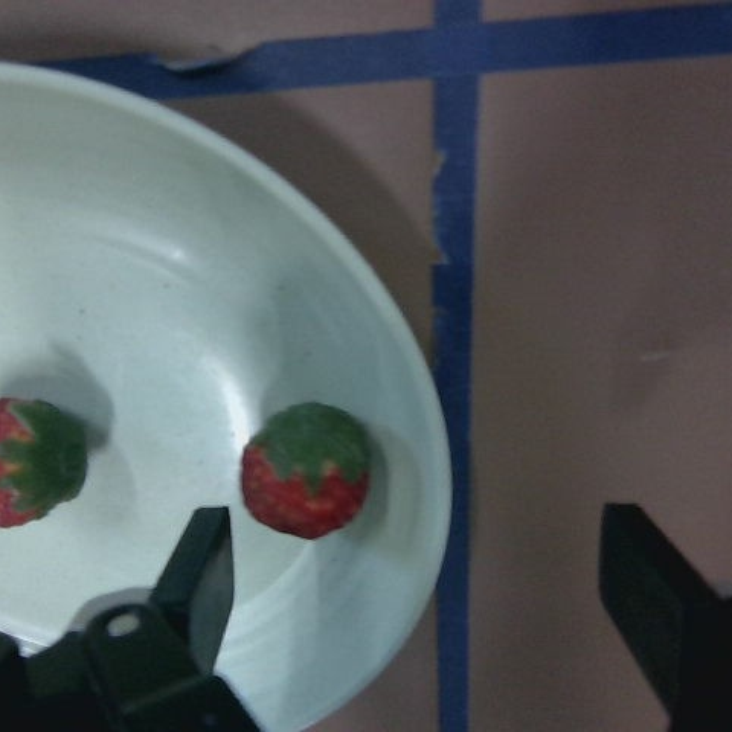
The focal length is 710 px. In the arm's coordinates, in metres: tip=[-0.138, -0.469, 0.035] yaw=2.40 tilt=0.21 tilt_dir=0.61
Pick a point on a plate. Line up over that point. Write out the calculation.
Plate: pixel (75, 250)
Where the gripper would land: (415, 497)
Error right in the image ≈ -0.077 m
Error up in the image ≈ 0.060 m
Image right, in the arm's axes = (cos(yaw), sin(yaw)) = (cos(2.40), sin(2.40)) = (-0.737, 0.675)
Image up, in the arm's axes = (-sin(yaw), cos(yaw)) = (-0.675, -0.737)
Move = error right × image right + error up × image up = -0.077 × (-0.737, 0.675) + 0.060 × (-0.675, -0.737) = (0.016, -0.096) m
Goal = tip + move = (-0.138, -0.469) + (0.016, -0.096) = (-0.122, -0.565) m
Length of the move = √(0.016² + (-0.096)²) = 0.097 m
Already lined up (within 0.02 m)? 0.097 ≥ 0.02, so no
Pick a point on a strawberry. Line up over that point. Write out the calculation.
Strawberry: pixel (14, 453)
Where the gripper would land: (415, 497)
Error right in the image ≈ -0.091 m
Error up in the image ≈ 0.017 m
Image right, in the arm's axes = (cos(yaw), sin(yaw)) = (cos(2.40), sin(2.40)) = (-0.737, 0.675)
Image up, in the arm's axes = (-sin(yaw), cos(yaw)) = (-0.675, -0.737)
Move = error right × image right + error up × image up = -0.091 × (-0.737, 0.675) + 0.017 × (-0.675, -0.737) = (0.056, -0.074) m
Goal = tip + move = (-0.138, -0.469) + (0.056, -0.074) = (-0.082, -0.543) m
Length of the move = √(0.056² + (-0.074)²) = 0.093 m
Already lined up (within 0.02 m)? 0.093 ≥ 0.02, so no
